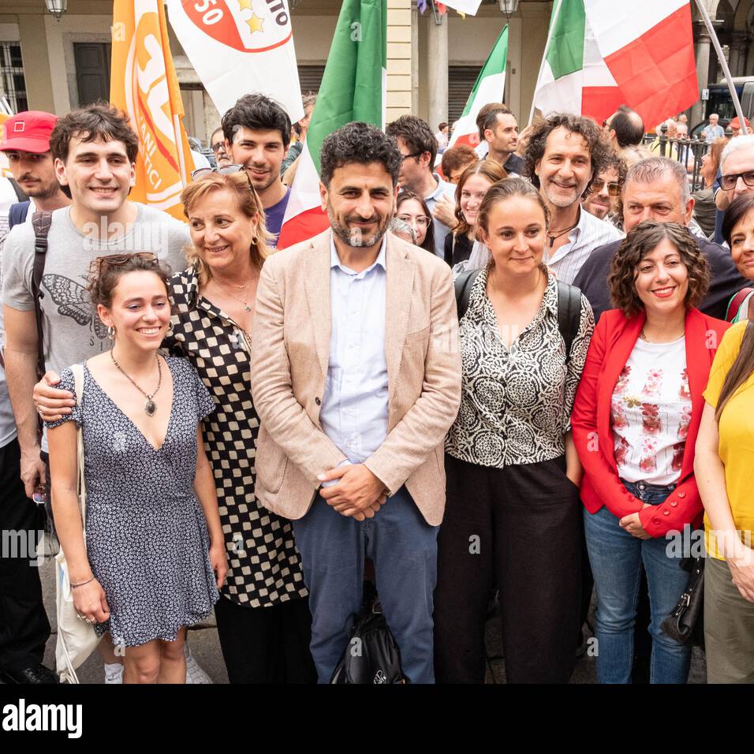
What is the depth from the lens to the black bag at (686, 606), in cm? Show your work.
Edge pixels: (690, 559), (689, 647)
Real size parallel to the image plane ≈ 29.8 cm
Size in pixels = √((690 − 689)² + (647 − 559)²) = 88 px
Focal length ≈ 760 px
Depth = focal length × real size ÷ size in pixels = 760 × 29.8 ÷ 88 = 257.4 cm
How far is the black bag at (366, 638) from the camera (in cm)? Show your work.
Edge pixels: (376, 601), (375, 684)
Real size parallel to the image plane ≈ 29.5 cm
Size in pixels = √((376 − 375)² + (684 − 601)²) = 83 px
Depth = focal length × real size ÷ size in pixels = 760 × 29.5 ÷ 83 = 270.1 cm
